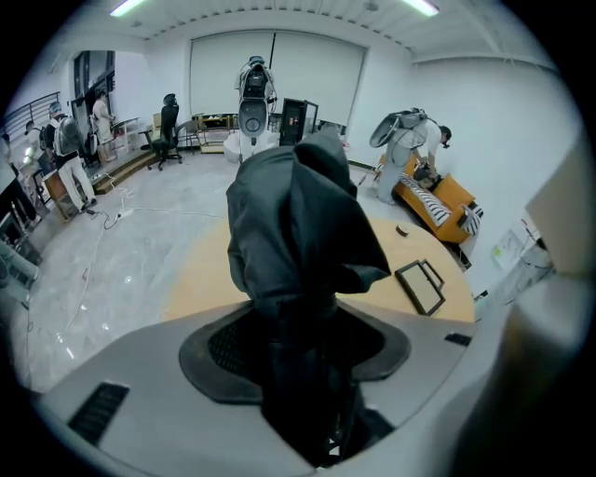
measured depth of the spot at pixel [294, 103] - 5.9 feet
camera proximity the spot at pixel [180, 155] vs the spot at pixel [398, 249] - The spot at pixel [398, 249]
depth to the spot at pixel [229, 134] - 6.7 feet
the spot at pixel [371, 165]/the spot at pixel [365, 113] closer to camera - The spot at pixel [365, 113]
